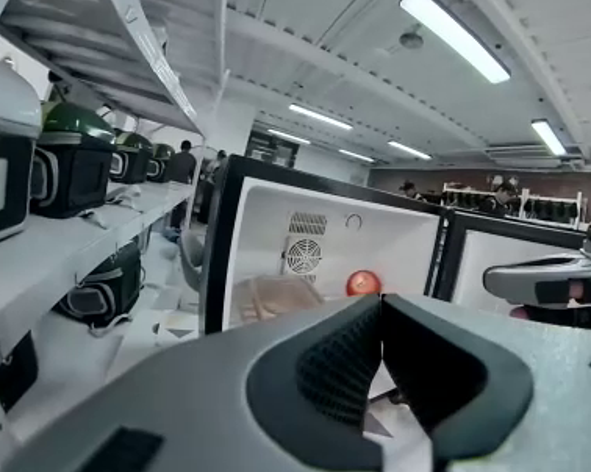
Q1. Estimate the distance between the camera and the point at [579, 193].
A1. 1.9 m

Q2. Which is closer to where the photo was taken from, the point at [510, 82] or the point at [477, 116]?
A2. the point at [510, 82]

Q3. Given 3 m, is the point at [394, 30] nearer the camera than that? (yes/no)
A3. yes

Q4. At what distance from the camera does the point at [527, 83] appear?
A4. 1.3 m

